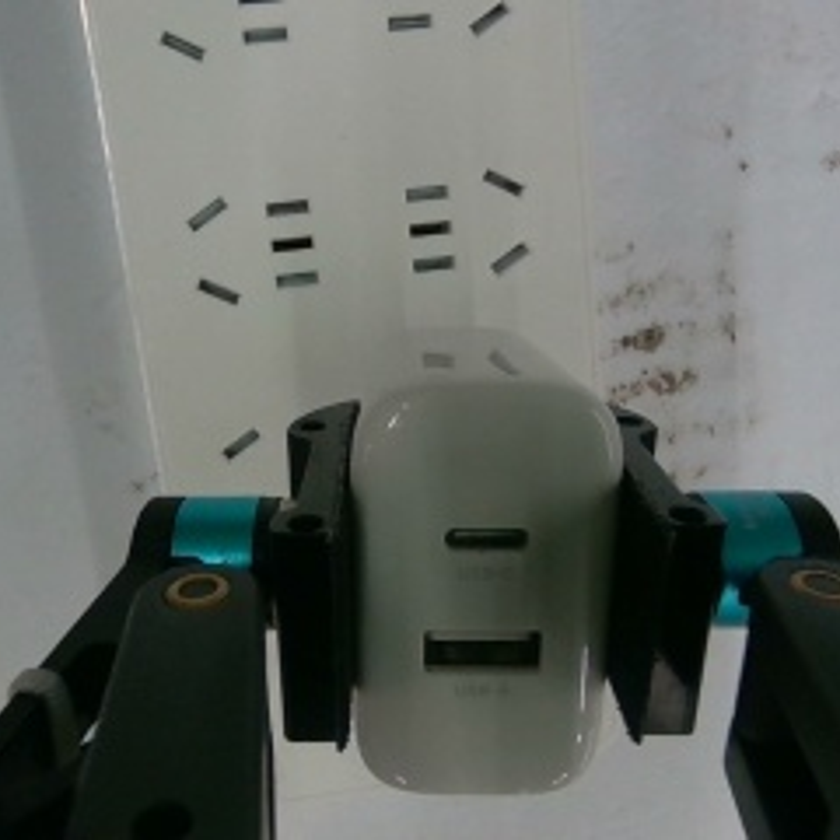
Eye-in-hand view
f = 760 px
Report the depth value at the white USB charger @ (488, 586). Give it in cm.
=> about 8.5 centimeters
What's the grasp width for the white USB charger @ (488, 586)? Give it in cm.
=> about 2.8 centimeters
